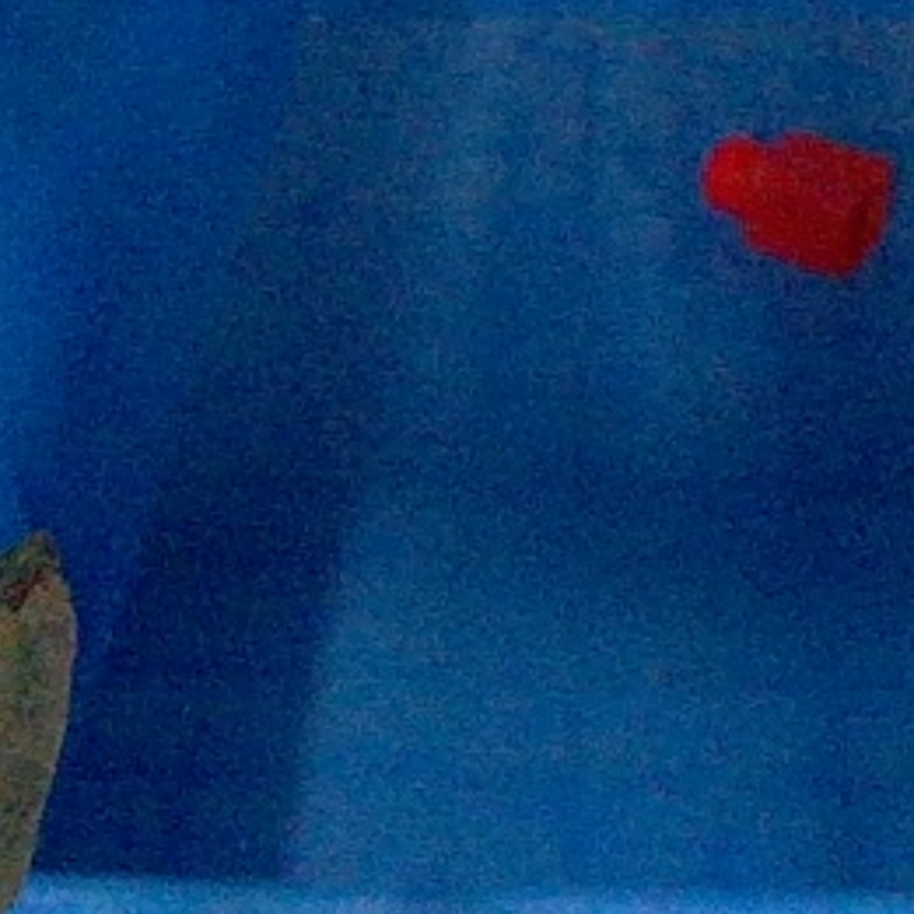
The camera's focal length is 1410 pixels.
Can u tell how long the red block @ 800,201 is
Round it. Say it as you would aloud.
Six centimetres.
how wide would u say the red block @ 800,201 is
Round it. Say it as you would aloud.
Four centimetres.
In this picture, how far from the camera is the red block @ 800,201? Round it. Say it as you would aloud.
Forty-six centimetres.
